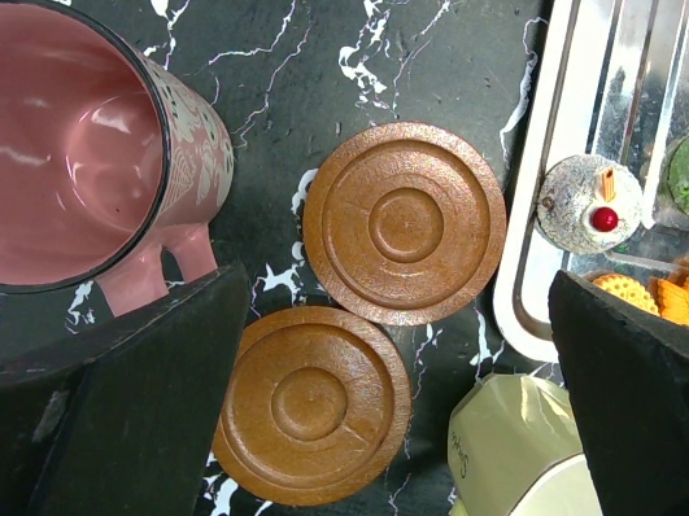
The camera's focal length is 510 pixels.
is the small cake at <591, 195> narrow enough for a gripper opening of 9 cm?
Options: Yes | No
Answer: Yes
What 3D move in camera directions (left/right, up/down, forward/back) takes the cherry at <606, 218> to the position of the small cake at <591, 195>? Use cm.
Answer: 0.6 cm left, 1.2 cm up, 0.6 cm forward.
